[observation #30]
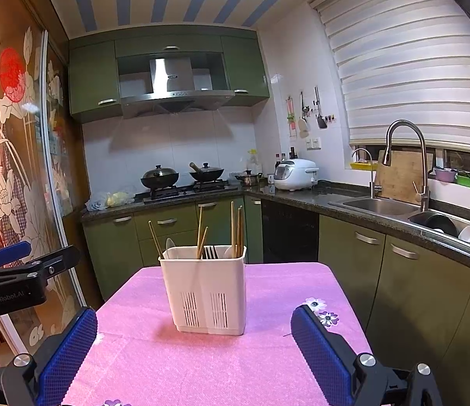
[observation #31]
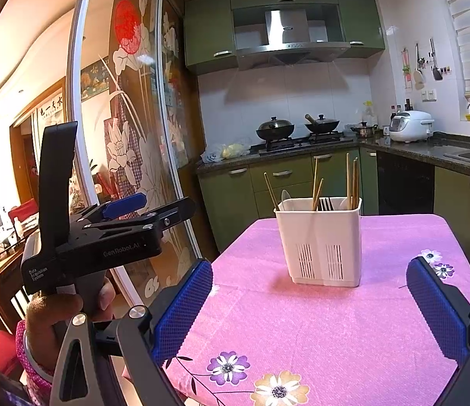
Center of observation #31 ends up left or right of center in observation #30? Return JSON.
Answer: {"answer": "left"}
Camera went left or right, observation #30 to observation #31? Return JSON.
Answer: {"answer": "left"}
